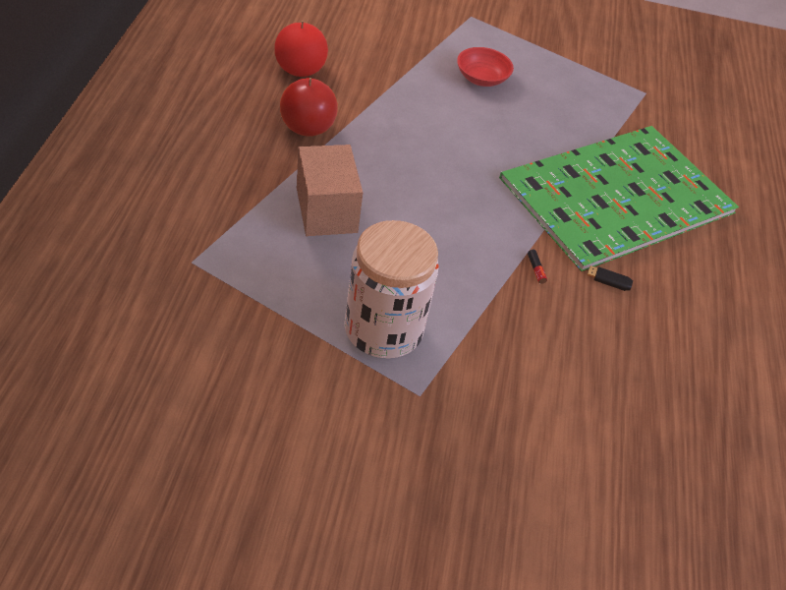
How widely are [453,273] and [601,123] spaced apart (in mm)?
368

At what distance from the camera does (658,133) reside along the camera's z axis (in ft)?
3.795

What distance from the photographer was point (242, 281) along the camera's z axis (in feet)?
3.012

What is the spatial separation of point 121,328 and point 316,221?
23.9 centimetres

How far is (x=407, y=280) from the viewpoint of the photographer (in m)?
0.785

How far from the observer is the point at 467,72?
120.5cm

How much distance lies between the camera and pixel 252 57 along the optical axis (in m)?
1.178

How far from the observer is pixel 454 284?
95.1cm

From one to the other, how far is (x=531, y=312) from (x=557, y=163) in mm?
245

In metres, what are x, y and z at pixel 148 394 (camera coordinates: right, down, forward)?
(-0.230, 0.094, 0.815)

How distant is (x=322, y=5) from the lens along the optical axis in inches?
50.45

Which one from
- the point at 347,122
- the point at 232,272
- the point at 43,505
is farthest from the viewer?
the point at 347,122

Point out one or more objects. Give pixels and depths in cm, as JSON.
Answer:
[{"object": "bowl", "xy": [484, 66], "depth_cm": 122.0}, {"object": "box", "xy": [328, 190], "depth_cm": 93.2}]

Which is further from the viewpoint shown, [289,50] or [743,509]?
[289,50]

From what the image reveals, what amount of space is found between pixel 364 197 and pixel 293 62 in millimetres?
231

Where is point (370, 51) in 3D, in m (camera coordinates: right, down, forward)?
(-0.031, -0.343, 1.219)

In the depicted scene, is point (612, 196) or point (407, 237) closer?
point (407, 237)

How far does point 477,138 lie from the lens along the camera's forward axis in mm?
1121
